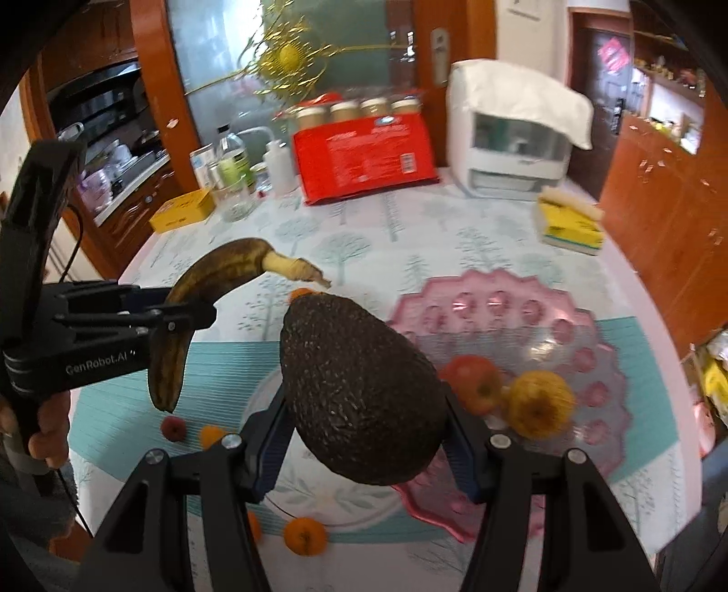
Q: In terms of distance from the camera, by what margin does the yellow fruit at (x=542, y=401) exceed the dark avocado at (x=360, y=387)?
A) 2.3 centimetres
B) 4.0 centimetres
C) 12.3 centimetres
D) 7.0 centimetres
A: C
Q: Would you say the pink scalloped plate at (x=501, y=292) is behind the white round plate at (x=327, y=489), depth-wise, from the camera's view?
A) No
B) Yes
A: B
Q: Check whether the distance from the camera to the red apple at (x=473, y=383) is below 30 centimetres.
A) Yes
B) No
A: A
Q: What depth does the camera see point (x=491, y=365) at?
A) 4.8 centimetres
B) 22.9 centimetres
C) 10.5 centimetres
D) 49.8 centimetres
A: B
Q: Camera-to-point (x=211, y=412) range?
A) 27.9 centimetres
B) 39.9 centimetres
C) 57.0 centimetres
A: A
Q: Please tell me the depth of the red pack at (x=364, y=155) as seen from the camera.
A) 47.6 centimetres
B) 227.8 centimetres
C) 498.2 centimetres
D) 104.2 centimetres
A: A
Q: Is point (x=514, y=242) set back farther from the camera than point (x=209, y=338)?
A) No
B) Yes
A: B
Q: depth of point (x=309, y=486)
A) 47.8 centimetres
B) 22.7 centimetres
A: B
